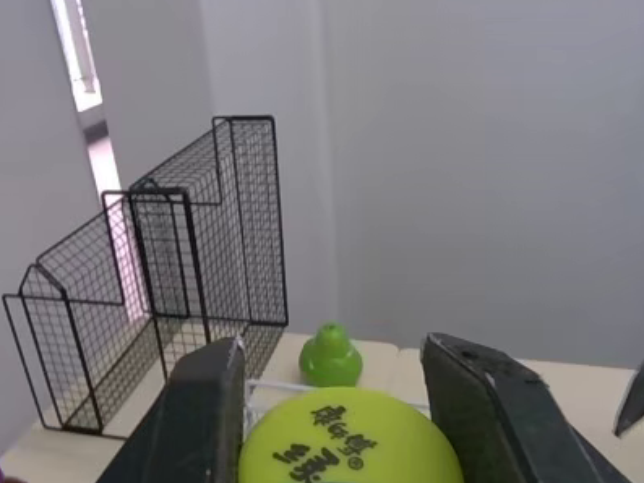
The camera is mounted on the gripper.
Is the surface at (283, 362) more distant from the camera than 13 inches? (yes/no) Yes
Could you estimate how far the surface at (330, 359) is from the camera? Close to 28.2 inches.
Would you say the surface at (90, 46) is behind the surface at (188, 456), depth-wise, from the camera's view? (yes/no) Yes
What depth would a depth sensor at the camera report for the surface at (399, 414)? About 3.4 inches from the camera.
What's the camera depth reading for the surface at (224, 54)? Roughly 38.7 inches.
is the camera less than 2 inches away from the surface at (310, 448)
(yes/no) No
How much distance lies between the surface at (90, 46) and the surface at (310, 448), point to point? About 39.5 inches, straight-line.
